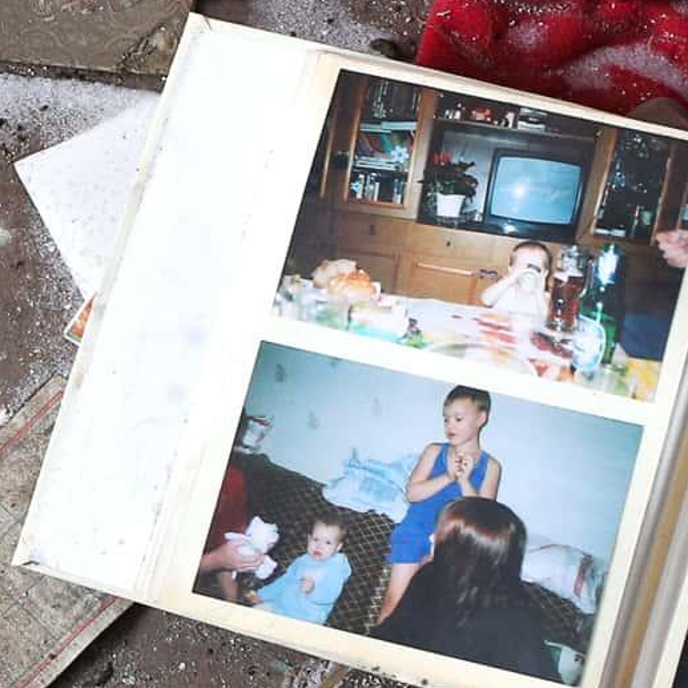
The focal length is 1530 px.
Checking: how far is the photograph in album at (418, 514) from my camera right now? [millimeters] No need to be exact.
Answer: 576
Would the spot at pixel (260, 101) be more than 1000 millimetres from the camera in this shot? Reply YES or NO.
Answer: NO.
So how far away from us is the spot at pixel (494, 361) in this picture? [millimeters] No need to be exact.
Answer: 573
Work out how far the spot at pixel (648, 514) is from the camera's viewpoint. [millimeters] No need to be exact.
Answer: 569
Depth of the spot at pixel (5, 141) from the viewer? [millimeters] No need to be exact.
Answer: 657
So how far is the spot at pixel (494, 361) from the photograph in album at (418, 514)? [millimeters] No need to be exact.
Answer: 64
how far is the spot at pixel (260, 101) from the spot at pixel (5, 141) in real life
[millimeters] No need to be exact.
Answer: 127
